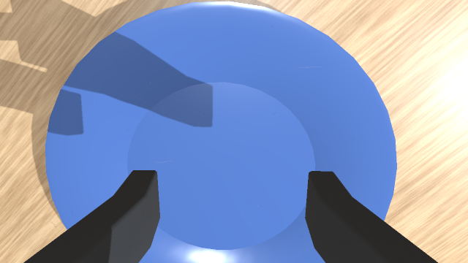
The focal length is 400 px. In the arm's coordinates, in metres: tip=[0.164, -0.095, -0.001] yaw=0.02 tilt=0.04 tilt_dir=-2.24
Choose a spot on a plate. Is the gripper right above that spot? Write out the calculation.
Plate: at (220, 130)
Going straight down, the gripper lands at: (235, 135)
Error right in the picture ≈ -0.008 m
Error up in the picture ≈ 0.003 m
Picture right, in the arm's axes = (cos(yaw), sin(yaw)) = (cos(0.02), sin(0.02)) = (1.000, 0.020)
Picture up, in the arm's axes = (-sin(yaw), cos(yaw)) = (-0.020, 1.000)
Move = error right * picture right + error up * picture up = -0.008 * (1.000, 0.020) + 0.003 * (-0.020, 1.000) = (-0.008, 0.003) m
Target = tip + move = (0.164, -0.095) + (-0.008, 0.003) = (0.156, -0.092) m
Length of the move = sqrt((-0.008)^2 + 0.003^2) = 0.009 m
Lined up (within 0.02 m)? 0.009 < 0.02, so yes
